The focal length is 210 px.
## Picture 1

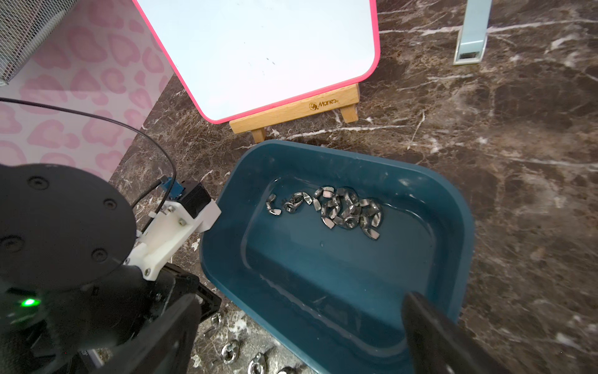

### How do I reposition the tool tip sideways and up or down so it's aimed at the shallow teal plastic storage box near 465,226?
Right: 11.7 centimeters and up: 0.0 centimeters

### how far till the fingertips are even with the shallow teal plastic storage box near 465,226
Roughly 5.7 centimeters

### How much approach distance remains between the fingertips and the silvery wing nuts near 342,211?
Roughly 15.3 centimeters

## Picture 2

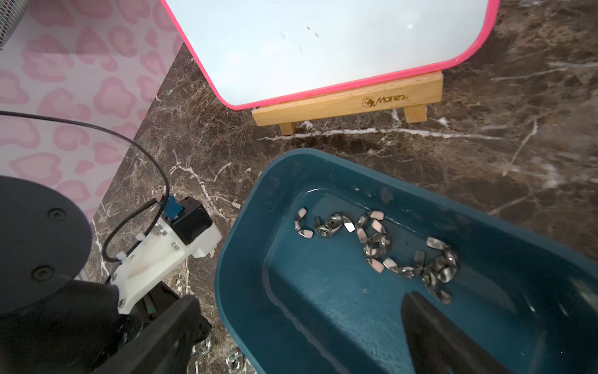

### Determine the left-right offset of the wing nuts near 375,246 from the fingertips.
Right: 7.4 centimeters

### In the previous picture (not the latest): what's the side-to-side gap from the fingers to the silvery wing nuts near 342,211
Right: 5.4 centimeters

